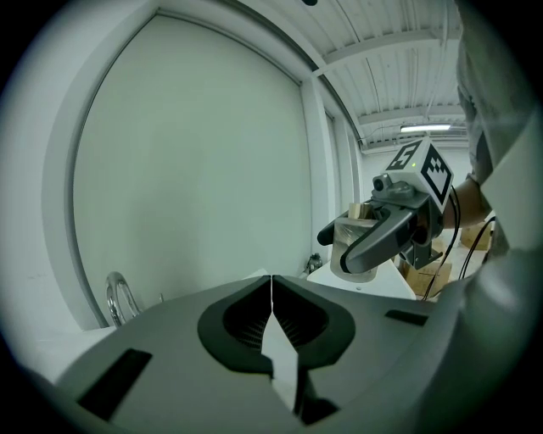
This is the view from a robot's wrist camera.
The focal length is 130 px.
From where the picture was taken, the surface at (338, 113) is about 63.1 inches away.
From where the picture was taken, the surface at (218, 113) is about 20.2 inches away.
From where the picture was taken, the surface at (368, 273) is about 4.9 inches away.
From where the picture was taken, the surface at (281, 269) is about 35.3 inches away.
